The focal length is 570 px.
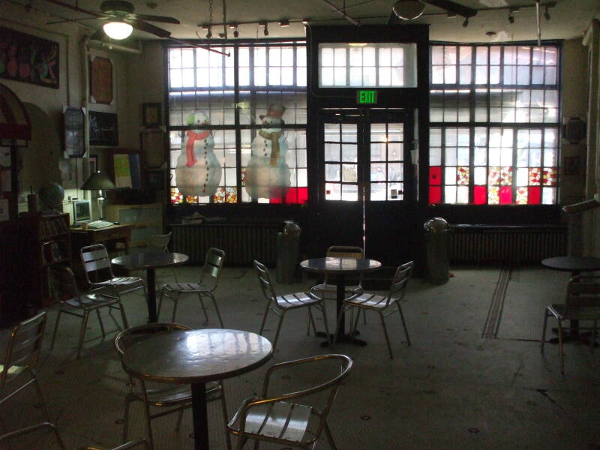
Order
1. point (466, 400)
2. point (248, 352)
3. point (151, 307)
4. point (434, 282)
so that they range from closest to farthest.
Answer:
point (248, 352)
point (466, 400)
point (151, 307)
point (434, 282)

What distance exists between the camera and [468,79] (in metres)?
10.1

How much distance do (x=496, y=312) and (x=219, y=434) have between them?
424 cm

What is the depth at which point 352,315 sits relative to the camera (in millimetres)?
5977

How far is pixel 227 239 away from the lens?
9.89m

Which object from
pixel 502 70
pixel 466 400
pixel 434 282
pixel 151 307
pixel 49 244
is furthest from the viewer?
pixel 502 70

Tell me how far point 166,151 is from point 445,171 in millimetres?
4989

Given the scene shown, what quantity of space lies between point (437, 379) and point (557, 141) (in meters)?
6.82

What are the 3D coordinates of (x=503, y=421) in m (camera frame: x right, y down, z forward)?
(1.40, 1.35, 3.91)

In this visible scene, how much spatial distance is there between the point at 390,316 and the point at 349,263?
1323mm

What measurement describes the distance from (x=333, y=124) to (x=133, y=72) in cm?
380

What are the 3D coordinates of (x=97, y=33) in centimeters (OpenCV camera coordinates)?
(-312, -294, 874)

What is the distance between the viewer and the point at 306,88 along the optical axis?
967cm

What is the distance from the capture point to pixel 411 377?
475 centimetres

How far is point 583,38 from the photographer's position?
9.63m

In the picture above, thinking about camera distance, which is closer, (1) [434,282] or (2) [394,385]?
(2) [394,385]

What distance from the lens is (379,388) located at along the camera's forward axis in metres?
4.52

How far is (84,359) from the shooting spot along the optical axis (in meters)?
5.25

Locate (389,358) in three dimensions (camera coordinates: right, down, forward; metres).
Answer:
(0.82, 1.22, 5.23)

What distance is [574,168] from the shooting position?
9.76 metres

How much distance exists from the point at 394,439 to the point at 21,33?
6.93 meters

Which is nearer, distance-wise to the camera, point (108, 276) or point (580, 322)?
point (580, 322)

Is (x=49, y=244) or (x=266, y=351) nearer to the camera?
(x=266, y=351)
